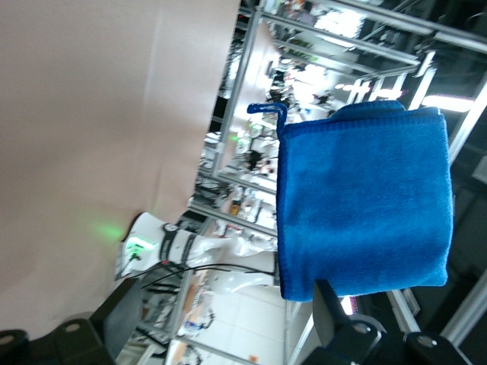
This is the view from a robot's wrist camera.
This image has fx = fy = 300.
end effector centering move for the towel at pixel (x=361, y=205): right by 3.1 in, up by 2.0 in
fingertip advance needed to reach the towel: 0.5 in
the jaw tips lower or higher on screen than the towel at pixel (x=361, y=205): lower
